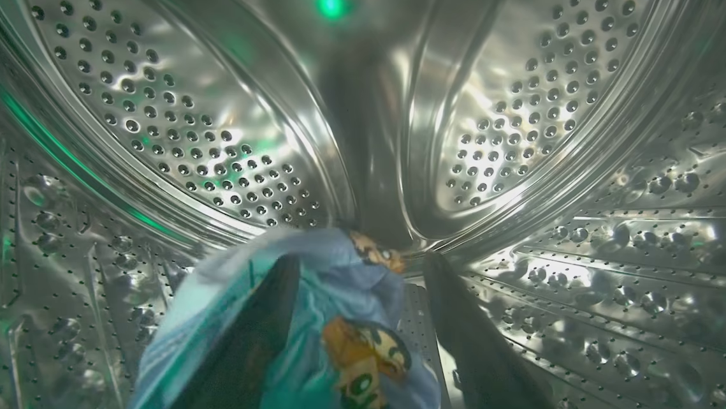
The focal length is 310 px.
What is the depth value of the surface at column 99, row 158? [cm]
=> about 21.4 cm
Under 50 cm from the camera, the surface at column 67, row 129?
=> yes
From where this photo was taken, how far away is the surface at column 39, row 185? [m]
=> about 0.191 m
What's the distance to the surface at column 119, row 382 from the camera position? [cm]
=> about 18.0 cm
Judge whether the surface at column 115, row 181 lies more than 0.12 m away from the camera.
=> yes
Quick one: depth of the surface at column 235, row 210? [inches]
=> about 9.9 in
